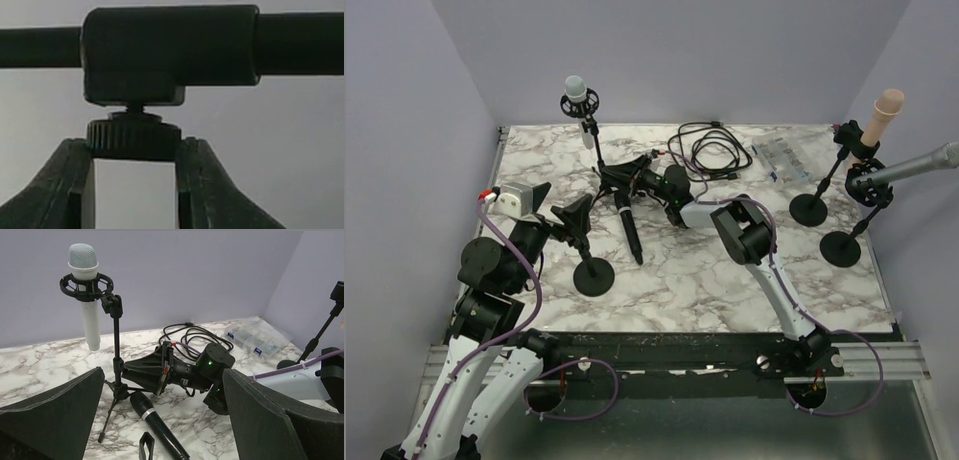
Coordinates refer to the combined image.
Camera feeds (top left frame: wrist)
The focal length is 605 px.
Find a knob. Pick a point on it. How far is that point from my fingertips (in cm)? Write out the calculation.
Where the fingertips would meet: pixel (140, 151), depth ~ 14.9 cm
Knob: pixel (135, 136), depth ~ 13.3 cm
Forward = object depth - fingertip depth = 13.3 - 14.9 = -1.6 cm
Right of the fingertips ~ 0.0 cm
Down from the fingertips ~ -0.5 cm
Total distance = sqrt(forward**2 + right**2 + down**2) = sqrt((-1.6)**2 + 0.0**2 + (-0.5)**2) = 1.7 cm
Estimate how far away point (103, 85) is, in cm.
13.8
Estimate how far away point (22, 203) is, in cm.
9.8
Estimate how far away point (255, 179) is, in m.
0.630
